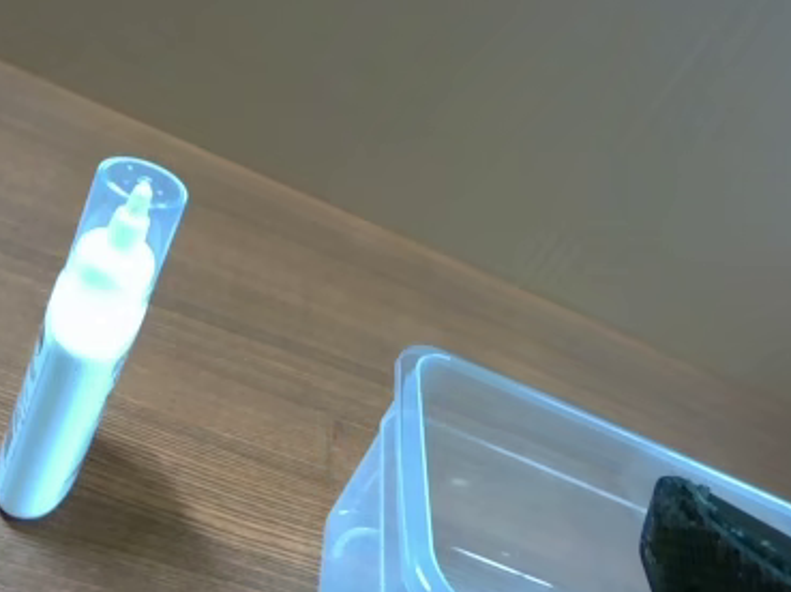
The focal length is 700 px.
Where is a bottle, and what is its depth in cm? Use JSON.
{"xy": [133, 209], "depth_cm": 22.1}
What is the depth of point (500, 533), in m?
0.32
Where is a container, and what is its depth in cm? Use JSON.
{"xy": [491, 507], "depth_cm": 31.3}
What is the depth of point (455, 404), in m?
0.28
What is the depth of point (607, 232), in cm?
62.1
